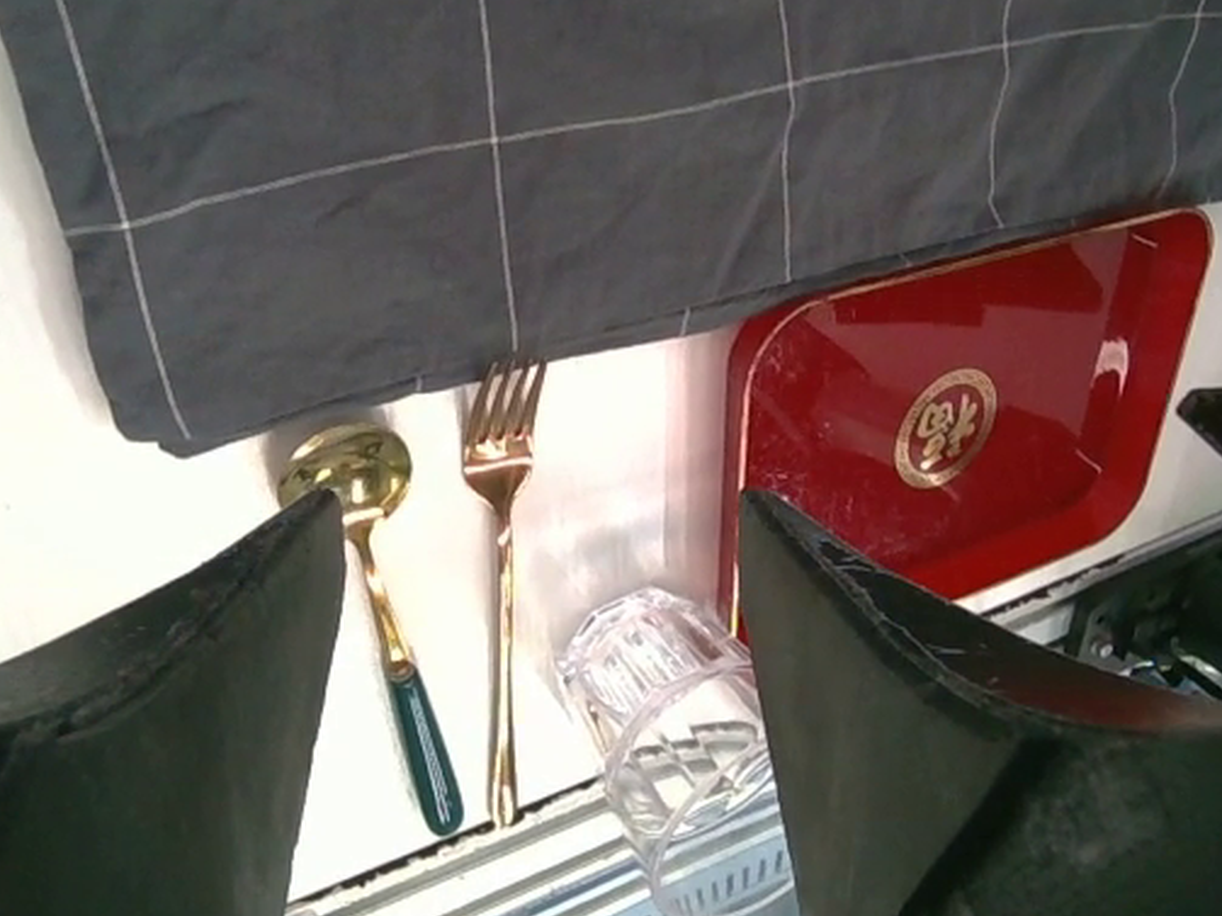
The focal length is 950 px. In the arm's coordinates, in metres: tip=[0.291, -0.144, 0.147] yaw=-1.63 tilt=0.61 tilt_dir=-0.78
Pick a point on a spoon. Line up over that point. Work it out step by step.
Spoon: pixel (363, 465)
Going straight down, the gripper lands at: (348, 290)
Gap right in the picture ≈ -0.002 m
Gap up in the picture ≈ -0.051 m
Picture right, in the arm's axes = (cos(yaw), sin(yaw)) = (cos(-1.63), sin(-1.63)) = (-0.059, -0.998)
Picture up, in the arm's axes = (-sin(yaw), cos(yaw)) = (0.998, -0.059)
Move = gap right · picture right + gap up · picture up = -0.002 · (-0.059, -0.998) + (-0.051) · (0.998, -0.059) = (-0.051, 0.005) m
Goal = tip + move = (0.291, -0.144) + (-0.051, 0.005) = (0.240, -0.139) m
Distance to move = √((-0.051)² + 0.005²) = 0.051 m
Already lined up (within 0.02 m)? 0.051 ≥ 0.02, so no
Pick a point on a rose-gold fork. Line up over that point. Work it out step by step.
Rose-gold fork: pixel (499, 440)
Going straight down, the gripper lands at: (348, 290)
Gap right in the picture ≈ 0.045 m
Gap up in the picture ≈ -0.059 m
Picture right, in the arm's axes = (cos(yaw), sin(yaw)) = (cos(-1.63), sin(-1.63)) = (-0.059, -0.998)
Picture up, in the arm's axes = (-sin(yaw), cos(yaw)) = (0.998, -0.059)
Move = gap right · picture right + gap up · picture up = 0.045 · (-0.059, -0.998) + (-0.059) · (0.998, -0.059) = (-0.062, -0.041) m
Goal = tip + move = (0.291, -0.144) + (-0.062, -0.041) = (0.229, -0.185) m
Distance to move = √((-0.062)² + (-0.041)²) = 0.074 m
Already lined up (within 0.02 m)? 0.074 ≥ 0.02, so no
